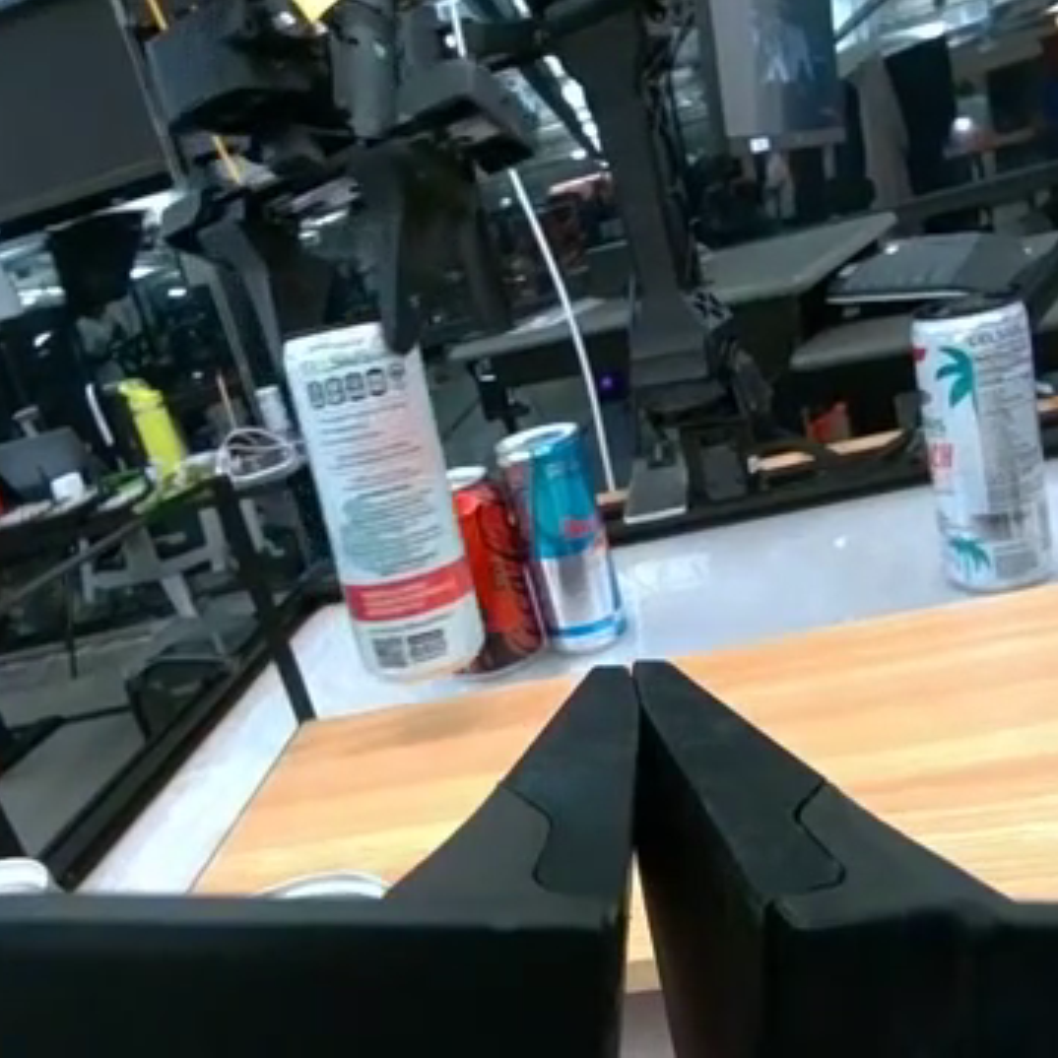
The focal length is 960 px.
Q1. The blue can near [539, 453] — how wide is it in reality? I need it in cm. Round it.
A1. 5 centimeters

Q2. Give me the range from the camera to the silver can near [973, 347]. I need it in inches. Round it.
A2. 19 inches

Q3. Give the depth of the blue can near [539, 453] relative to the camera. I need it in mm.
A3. 548 millimeters

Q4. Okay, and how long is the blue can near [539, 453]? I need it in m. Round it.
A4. 0.14 meters

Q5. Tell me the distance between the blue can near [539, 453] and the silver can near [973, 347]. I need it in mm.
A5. 235 millimeters

